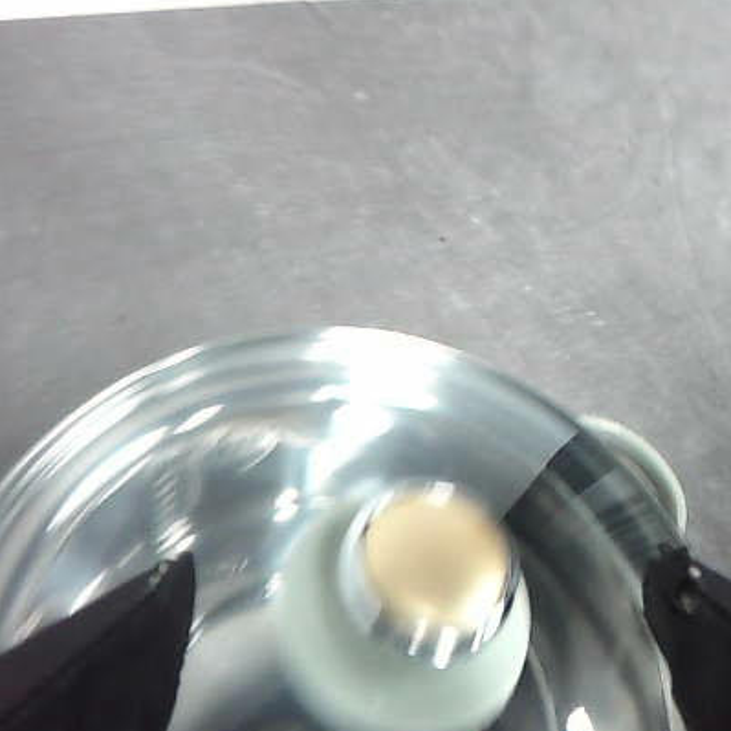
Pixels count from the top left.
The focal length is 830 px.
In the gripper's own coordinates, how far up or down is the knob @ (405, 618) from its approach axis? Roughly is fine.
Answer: 5 cm down
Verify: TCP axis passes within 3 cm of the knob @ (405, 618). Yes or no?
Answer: No
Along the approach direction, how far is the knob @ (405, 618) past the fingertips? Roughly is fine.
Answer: About 5 cm
